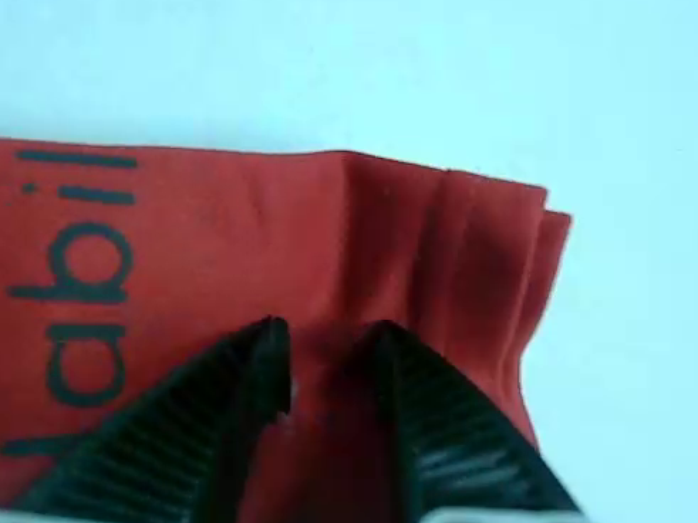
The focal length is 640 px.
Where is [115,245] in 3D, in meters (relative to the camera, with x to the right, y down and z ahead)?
(-0.045, -0.003, 0.123)

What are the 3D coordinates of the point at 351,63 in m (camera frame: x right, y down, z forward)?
(0.001, -0.051, 0.165)

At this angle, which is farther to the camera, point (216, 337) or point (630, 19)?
point (630, 19)

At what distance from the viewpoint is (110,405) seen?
0.119 metres

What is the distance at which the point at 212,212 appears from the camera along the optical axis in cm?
13.1

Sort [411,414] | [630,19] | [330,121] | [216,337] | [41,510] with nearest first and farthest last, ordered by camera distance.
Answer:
[41,510]
[411,414]
[216,337]
[330,121]
[630,19]

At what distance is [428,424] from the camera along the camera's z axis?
0.101 meters

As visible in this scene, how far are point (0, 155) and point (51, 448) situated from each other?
0.055 m

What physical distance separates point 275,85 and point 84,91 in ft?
0.144

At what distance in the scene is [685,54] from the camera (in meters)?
0.210

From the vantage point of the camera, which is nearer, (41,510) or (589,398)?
(41,510)

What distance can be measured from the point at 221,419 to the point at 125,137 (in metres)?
0.071

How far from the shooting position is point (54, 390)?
0.381ft

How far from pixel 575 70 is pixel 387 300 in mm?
101

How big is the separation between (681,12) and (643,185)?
6.7 cm

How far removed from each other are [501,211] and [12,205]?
98 mm

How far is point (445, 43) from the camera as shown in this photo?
0.177m

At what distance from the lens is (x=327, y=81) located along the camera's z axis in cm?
16.1

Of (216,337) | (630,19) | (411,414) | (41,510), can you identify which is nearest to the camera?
(41,510)

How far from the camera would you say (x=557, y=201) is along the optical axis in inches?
7.08

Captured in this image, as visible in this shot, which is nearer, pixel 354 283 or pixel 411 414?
pixel 411 414

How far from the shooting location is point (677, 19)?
8.37 inches

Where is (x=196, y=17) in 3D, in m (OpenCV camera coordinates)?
(-0.036, -0.058, 0.151)
